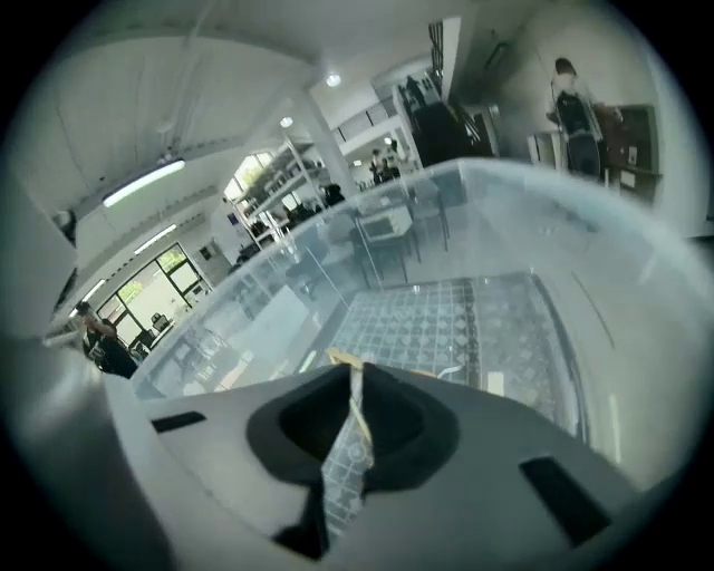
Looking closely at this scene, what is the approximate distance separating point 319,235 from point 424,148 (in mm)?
4188

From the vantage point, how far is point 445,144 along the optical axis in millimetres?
2863

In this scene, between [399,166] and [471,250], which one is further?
[399,166]

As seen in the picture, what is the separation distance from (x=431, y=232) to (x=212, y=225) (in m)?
6.690

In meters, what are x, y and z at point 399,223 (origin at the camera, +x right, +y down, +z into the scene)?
(0.114, -0.159, 0.424)

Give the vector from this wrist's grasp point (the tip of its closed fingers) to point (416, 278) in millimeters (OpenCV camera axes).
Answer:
(195, -70, 406)

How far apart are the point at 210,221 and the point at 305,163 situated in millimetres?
4922

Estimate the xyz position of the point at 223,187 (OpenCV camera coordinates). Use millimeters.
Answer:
(-3434, -2475, 3340)

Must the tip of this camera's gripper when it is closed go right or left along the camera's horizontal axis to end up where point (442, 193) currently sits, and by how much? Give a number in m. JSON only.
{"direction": "right", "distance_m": 0.203}

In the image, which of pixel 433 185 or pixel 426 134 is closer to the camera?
pixel 433 185

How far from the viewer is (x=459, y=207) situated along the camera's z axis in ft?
1.117

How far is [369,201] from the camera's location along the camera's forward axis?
413 mm

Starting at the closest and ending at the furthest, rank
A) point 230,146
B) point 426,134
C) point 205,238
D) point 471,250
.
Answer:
point 471,250, point 230,146, point 426,134, point 205,238

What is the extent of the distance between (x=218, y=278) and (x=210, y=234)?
148.3cm

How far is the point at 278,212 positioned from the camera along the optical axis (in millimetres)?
4565

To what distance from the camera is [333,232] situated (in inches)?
19.78

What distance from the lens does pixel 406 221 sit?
41.3 cm

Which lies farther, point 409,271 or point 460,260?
point 409,271

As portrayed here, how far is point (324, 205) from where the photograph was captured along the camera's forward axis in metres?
2.051

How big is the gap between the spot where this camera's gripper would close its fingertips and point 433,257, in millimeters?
426

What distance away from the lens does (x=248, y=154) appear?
2.549 meters

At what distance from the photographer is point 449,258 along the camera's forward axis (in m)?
0.430

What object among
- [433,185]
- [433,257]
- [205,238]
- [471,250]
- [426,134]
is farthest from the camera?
[205,238]

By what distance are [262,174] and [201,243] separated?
4.101 meters

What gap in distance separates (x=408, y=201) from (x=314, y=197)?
2094 mm

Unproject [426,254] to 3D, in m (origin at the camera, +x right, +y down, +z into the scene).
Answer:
(0.196, -0.081, 0.451)
